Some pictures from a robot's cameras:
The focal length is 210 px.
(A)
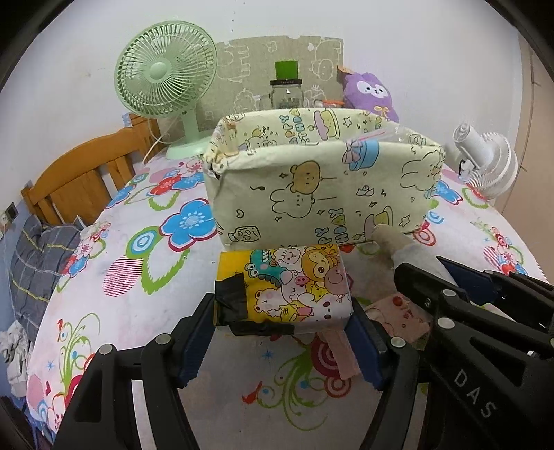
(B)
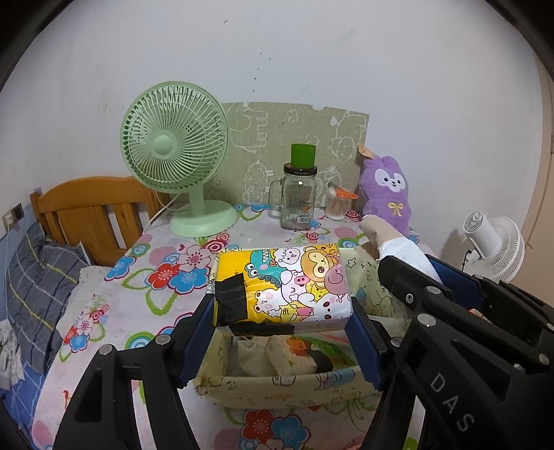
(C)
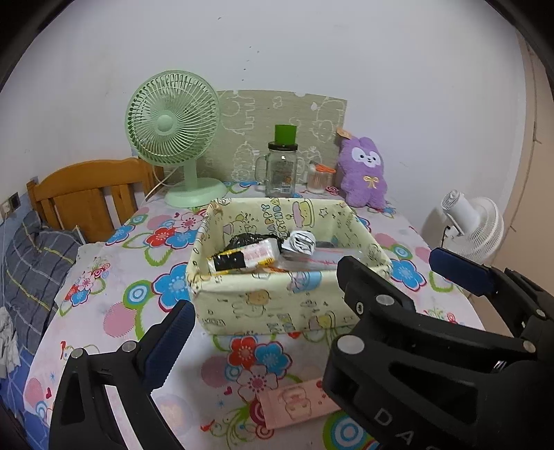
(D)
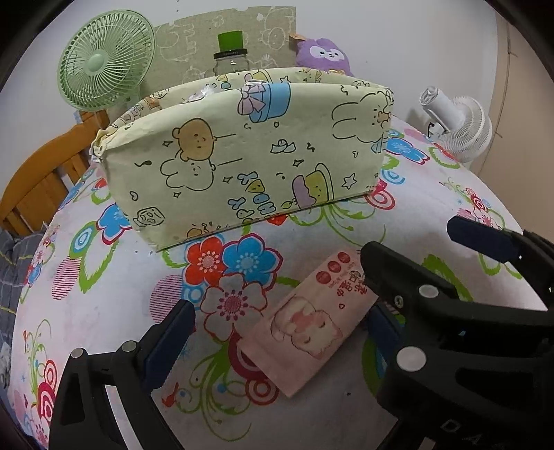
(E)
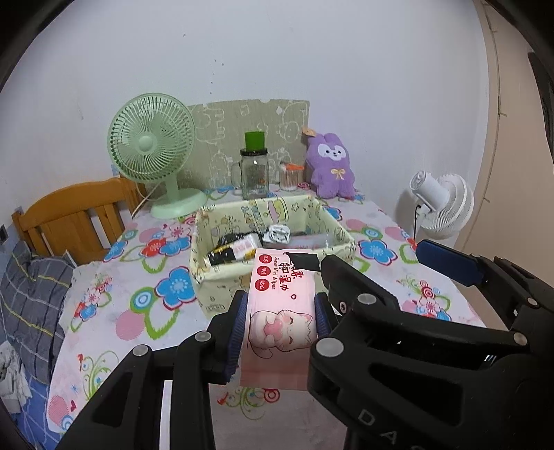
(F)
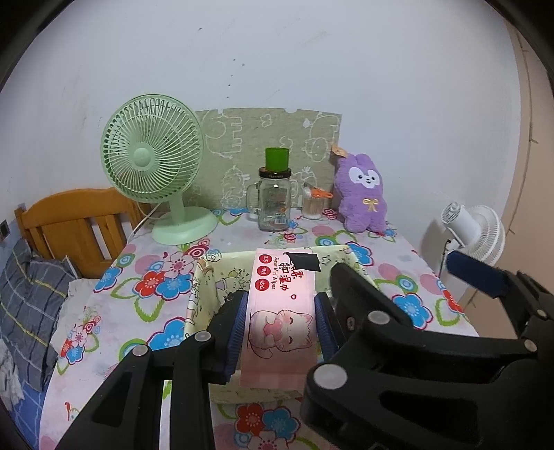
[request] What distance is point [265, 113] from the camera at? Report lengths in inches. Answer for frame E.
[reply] about 22.2 inches
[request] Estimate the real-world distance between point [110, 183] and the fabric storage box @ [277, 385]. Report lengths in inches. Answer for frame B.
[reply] about 28.6 inches
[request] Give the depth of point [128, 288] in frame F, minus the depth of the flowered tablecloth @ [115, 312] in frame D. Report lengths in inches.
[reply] 7.8 inches
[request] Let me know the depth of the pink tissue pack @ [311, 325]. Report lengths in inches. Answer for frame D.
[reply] about 4.0 inches
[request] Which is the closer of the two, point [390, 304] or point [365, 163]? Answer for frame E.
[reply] point [390, 304]
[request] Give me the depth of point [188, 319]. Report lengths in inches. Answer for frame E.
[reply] about 10.4 inches
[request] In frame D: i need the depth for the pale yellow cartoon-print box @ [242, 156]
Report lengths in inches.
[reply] about 4.3 inches
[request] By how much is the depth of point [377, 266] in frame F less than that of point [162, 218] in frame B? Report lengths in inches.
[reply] 4.7 inches
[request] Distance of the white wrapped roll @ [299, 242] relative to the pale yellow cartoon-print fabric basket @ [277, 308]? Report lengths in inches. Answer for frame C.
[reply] about 3.0 inches
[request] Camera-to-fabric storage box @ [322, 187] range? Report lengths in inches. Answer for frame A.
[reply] about 5.3 inches
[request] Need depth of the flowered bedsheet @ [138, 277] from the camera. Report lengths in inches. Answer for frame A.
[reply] about 7.0 inches
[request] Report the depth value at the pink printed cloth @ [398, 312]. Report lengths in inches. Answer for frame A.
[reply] about 5.0 inches
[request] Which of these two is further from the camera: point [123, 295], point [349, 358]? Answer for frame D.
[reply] point [123, 295]
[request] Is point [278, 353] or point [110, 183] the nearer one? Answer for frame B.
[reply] point [278, 353]
